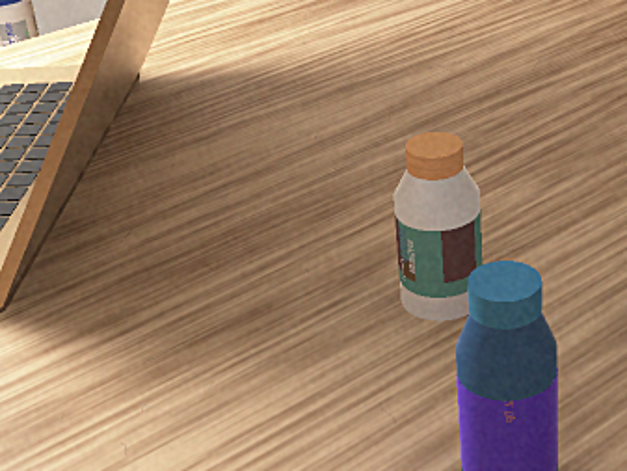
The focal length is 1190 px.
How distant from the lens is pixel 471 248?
0.626 m

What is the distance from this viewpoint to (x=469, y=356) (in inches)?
18.93

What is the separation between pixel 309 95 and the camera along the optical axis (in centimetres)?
91.4

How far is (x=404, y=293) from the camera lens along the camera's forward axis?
64.9 cm

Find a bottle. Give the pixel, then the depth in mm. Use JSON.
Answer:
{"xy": [506, 393], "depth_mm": 477}

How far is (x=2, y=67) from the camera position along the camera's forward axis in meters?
1.019

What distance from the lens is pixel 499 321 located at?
467mm

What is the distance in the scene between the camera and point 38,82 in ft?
3.125

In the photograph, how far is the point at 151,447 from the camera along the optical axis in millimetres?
581
